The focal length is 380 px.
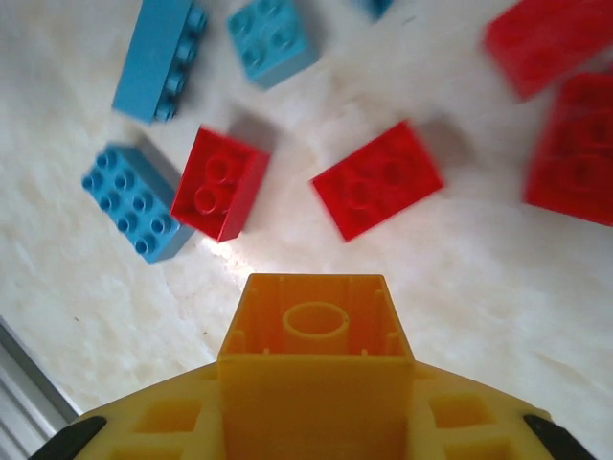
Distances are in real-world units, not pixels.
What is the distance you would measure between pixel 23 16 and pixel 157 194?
0.158 metres

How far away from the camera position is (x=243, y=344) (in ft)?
0.228

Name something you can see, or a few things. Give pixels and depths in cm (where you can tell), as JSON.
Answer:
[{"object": "red lego", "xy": [219, 182], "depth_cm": 18.1}, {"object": "orange-yellow lego", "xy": [316, 335]}, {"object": "light blue lego", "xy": [136, 202], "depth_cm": 19.9}]

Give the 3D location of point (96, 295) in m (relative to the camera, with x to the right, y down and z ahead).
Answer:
(-0.138, 0.040, 0.245)

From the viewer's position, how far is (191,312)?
0.729 feet

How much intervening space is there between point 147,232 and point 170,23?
10.3 cm

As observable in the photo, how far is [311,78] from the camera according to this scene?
183 mm

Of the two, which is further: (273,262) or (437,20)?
(273,262)

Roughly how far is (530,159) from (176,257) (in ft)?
0.614

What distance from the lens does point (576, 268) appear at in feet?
0.513

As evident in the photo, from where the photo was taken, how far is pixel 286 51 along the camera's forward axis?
165mm

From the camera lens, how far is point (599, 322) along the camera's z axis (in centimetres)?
15.6

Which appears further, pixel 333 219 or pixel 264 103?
pixel 264 103

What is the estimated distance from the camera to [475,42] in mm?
158

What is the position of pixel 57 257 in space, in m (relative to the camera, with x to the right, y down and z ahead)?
(-0.168, 0.016, 0.252)

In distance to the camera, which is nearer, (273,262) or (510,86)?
(510,86)

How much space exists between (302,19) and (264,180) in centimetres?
8.0

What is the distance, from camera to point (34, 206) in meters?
0.254
